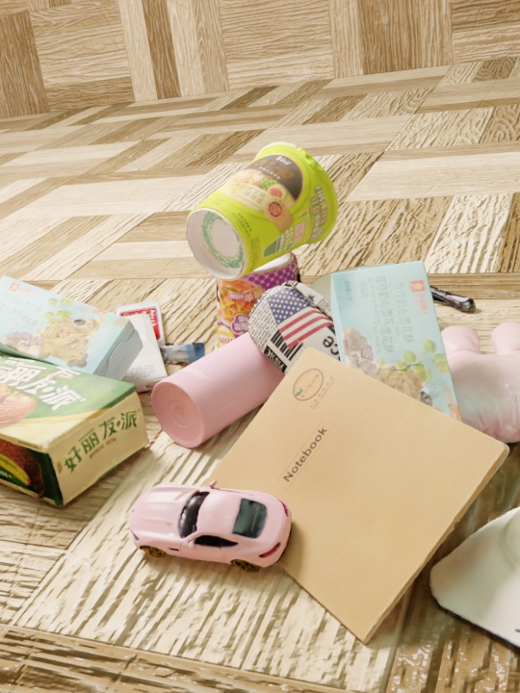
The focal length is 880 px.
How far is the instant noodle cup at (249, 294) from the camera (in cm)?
93.4
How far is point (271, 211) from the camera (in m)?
0.815
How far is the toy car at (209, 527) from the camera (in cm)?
62.4
